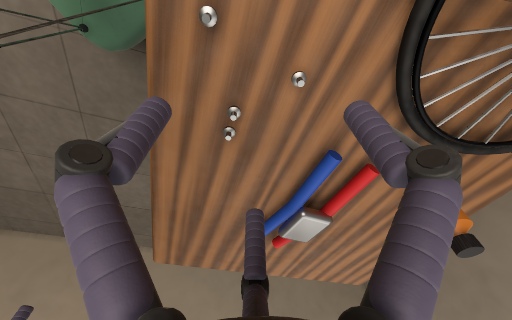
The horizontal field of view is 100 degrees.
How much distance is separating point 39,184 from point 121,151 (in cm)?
216.5

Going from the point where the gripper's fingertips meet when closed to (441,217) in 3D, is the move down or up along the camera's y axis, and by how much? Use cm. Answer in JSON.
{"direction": "down", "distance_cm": 1.9}

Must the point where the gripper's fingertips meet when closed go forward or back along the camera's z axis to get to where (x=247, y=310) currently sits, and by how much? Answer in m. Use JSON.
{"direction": "back", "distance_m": 0.023}

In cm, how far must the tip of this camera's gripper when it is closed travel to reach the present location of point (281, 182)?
34.8

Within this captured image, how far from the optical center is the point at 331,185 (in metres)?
0.478

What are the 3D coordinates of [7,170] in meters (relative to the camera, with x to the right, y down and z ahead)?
(-1.708, 0.072, 1.494)

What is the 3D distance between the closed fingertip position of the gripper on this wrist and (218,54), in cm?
22.8

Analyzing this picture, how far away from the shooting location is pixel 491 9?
10.64 inches

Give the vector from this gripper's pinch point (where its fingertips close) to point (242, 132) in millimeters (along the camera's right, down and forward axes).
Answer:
(-24, -45, 255)

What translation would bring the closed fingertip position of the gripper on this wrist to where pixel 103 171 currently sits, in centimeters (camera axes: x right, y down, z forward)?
(-4.6, 0.7, -6.5)

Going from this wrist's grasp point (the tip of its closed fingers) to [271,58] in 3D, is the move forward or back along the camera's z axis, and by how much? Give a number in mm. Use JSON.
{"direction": "forward", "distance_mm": 175}

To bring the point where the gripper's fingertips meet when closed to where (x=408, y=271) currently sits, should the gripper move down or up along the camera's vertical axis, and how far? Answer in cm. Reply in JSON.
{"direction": "down", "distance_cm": 3.1}

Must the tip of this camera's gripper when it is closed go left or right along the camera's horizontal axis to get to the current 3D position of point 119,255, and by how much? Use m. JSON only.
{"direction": "left", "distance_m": 0.034}

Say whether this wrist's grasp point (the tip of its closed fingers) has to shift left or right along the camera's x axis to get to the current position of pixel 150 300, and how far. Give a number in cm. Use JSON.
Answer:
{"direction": "left", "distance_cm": 2.6}

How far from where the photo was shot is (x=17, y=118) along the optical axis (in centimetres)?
123.4

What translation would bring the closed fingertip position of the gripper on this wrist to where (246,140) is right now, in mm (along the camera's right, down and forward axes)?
(-18, -32, 266)

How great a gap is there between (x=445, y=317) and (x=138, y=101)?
270.3cm

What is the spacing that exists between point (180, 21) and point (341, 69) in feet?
0.747

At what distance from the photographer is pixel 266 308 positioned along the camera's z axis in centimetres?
11.2

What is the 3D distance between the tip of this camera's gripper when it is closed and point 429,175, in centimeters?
8.3
